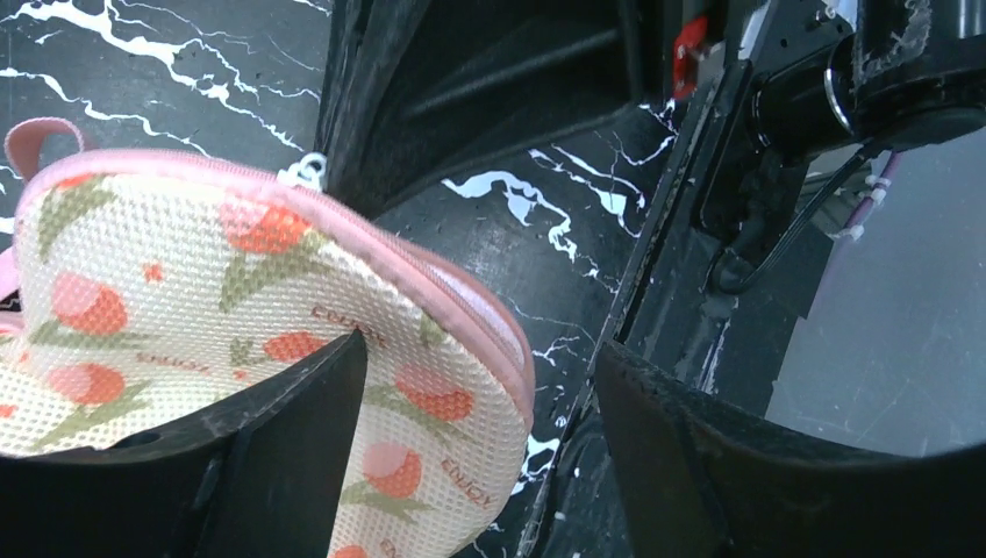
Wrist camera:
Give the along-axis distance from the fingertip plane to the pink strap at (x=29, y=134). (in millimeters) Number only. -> 110
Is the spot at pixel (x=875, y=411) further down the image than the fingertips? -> yes
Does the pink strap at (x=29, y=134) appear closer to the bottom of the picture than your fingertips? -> no
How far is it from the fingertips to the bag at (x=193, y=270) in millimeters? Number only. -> 79
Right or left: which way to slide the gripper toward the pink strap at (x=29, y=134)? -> left
